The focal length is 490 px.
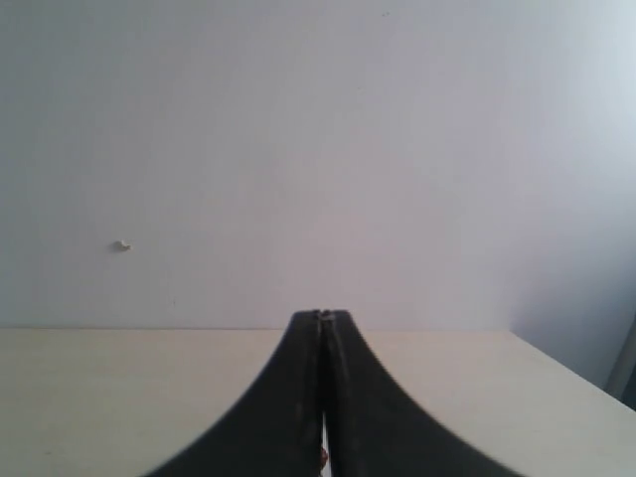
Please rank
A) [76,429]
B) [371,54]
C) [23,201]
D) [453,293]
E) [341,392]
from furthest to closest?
1. [453,293]
2. [371,54]
3. [23,201]
4. [76,429]
5. [341,392]

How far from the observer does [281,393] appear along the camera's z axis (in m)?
0.08

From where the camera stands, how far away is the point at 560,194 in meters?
0.82

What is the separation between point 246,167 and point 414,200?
26.0cm

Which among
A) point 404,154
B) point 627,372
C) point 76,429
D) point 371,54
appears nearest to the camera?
point 76,429

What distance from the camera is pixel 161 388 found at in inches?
22.78

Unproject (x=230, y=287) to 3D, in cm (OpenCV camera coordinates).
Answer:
(-12.4, 10.2, 70.2)

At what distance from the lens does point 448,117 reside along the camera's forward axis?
71.5 centimetres

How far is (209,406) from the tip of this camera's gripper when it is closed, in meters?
0.50

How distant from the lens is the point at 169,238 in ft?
2.15

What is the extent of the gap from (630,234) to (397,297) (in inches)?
18.04

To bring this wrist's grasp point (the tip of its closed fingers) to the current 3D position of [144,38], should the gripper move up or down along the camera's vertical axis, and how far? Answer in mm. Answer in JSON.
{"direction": "up", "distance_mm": 239}

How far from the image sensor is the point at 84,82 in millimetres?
570

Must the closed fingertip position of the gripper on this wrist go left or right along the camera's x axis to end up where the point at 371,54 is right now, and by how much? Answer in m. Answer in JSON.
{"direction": "right", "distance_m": 0.071}

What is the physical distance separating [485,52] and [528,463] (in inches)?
20.69

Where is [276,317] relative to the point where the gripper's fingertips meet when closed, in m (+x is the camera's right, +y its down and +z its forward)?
(-0.062, 0.121, 0.619)

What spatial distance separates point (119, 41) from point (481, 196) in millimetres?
554

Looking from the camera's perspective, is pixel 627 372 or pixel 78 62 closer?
pixel 78 62

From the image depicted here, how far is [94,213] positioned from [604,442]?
0.68m

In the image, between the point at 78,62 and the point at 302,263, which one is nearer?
the point at 78,62

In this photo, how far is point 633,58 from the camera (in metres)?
0.77

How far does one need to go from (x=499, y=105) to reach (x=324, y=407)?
2.357 ft

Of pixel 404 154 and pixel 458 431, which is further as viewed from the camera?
pixel 404 154

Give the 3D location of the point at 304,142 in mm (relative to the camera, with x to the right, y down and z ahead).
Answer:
(-16, -101, 665)

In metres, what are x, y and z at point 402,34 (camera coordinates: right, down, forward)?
(0.116, -0.244, 0.659)

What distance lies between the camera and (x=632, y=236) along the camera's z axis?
0.89 metres

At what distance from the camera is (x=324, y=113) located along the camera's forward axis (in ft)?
2.17
